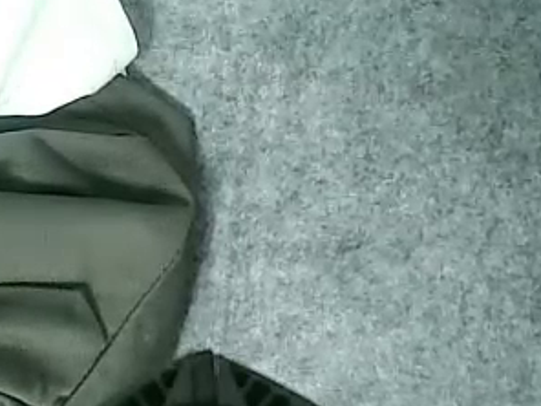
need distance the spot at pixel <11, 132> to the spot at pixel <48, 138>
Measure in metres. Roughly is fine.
That's roughly 0.01 m.

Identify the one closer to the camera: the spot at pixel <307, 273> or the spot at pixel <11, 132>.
It's the spot at pixel <11, 132>.

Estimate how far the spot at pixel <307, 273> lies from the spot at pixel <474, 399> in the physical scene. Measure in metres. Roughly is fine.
My estimate is 0.06 m.

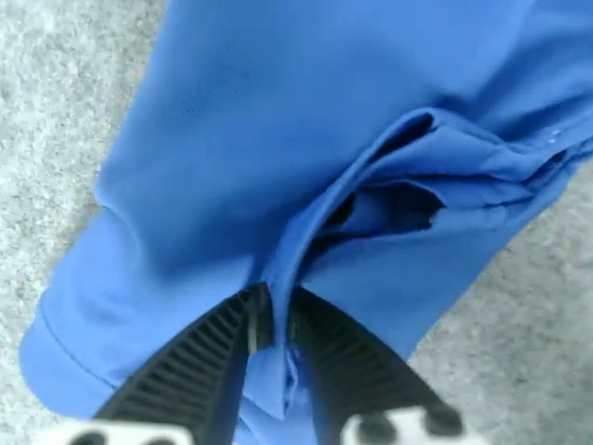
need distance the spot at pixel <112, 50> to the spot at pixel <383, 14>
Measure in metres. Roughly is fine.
That's roughly 0.09 m.

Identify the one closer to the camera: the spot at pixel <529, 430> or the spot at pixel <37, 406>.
It's the spot at pixel <529, 430>.

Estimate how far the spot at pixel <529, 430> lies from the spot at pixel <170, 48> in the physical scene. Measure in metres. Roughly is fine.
My estimate is 0.18 m.

